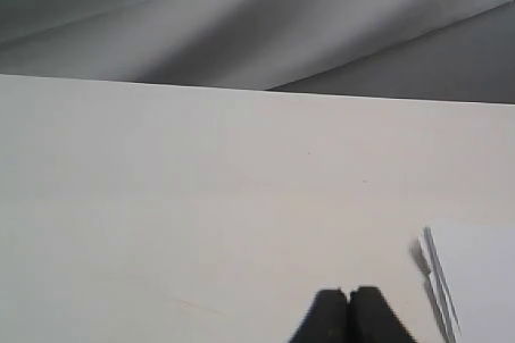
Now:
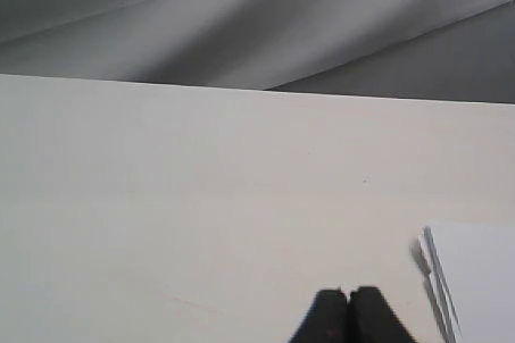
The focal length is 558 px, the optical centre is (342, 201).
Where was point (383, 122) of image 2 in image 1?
[383, 122]
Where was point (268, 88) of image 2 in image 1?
[268, 88]
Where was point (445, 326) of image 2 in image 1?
[444, 326]
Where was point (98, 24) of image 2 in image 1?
[97, 24]
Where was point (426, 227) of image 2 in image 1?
[427, 228]
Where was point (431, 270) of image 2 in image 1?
[431, 270]
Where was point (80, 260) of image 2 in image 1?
[78, 260]
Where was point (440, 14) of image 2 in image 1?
[440, 14]
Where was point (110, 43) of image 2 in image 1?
[110, 43]
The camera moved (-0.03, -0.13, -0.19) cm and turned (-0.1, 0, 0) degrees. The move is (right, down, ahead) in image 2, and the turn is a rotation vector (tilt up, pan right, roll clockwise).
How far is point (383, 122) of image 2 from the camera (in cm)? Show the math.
Same point in image 1: (383, 122)
Lens distortion: small
With the camera's turn undone = (383, 122) rotated by (0.1, 0, 0) degrees = (383, 121)
Disparity in y = 121 − 122 = -1 px, too small to triangulate
Depth by eye ≈ 63.7 cm
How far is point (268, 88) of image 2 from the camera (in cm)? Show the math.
Same point in image 1: (268, 88)
Lens distortion: small
With the camera's turn undone = (268, 88) rotated by (0.1, 0, 0) degrees = (268, 87)
Disparity in y = 87 − 88 = -1 px, too small to triangulate
Depth by eye ≈ 93.6 cm
